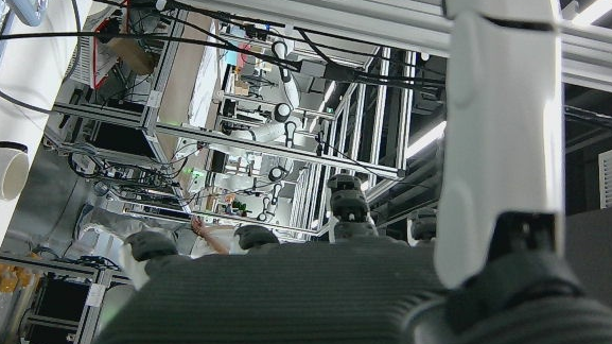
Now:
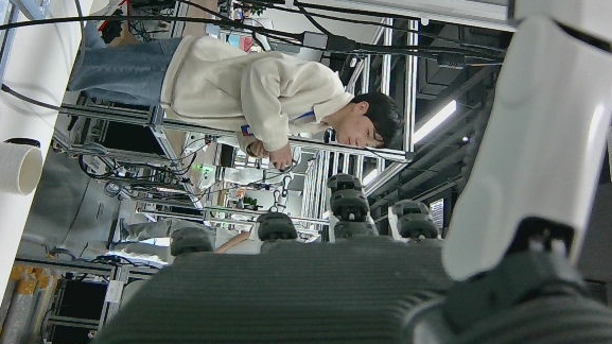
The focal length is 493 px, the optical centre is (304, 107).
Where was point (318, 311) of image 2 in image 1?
on the gripper
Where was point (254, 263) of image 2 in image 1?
on the gripper
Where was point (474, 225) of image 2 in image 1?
on the gripper
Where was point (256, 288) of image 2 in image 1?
on the gripper
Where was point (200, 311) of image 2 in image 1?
on the gripper
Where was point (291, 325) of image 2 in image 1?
on the gripper
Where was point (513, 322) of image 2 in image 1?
on the gripper
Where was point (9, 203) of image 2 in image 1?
out of view
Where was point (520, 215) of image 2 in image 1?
on the gripper
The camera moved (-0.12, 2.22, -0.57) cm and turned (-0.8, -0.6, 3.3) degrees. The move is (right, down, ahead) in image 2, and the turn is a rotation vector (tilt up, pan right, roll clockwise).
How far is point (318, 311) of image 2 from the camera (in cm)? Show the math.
Match in image 1: it moves with the camera, so can't triangulate
Depth by eye: about 8.4 cm
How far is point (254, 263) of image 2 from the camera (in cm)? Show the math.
Match in image 1: it moves with the camera, so can't triangulate
Depth by eye: about 9.8 cm
